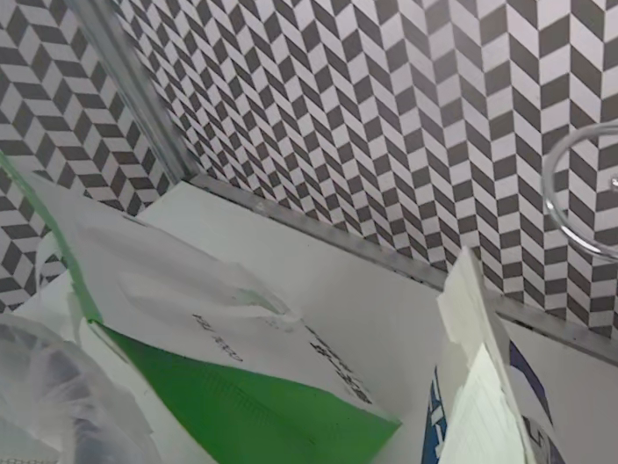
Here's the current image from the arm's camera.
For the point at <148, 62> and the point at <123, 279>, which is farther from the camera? The point at <148, 62>
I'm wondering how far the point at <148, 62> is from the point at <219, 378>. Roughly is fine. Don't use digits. Fifty-two centimetres
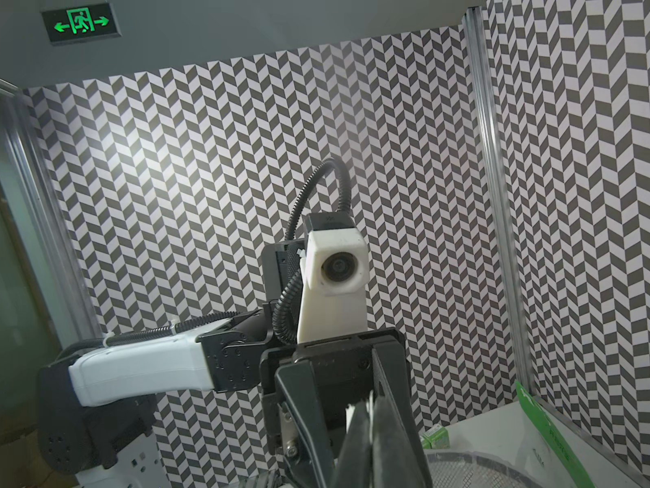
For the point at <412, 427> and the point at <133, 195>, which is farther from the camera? The point at <133, 195>
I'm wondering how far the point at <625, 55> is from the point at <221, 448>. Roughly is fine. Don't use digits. One hundred five centimetres
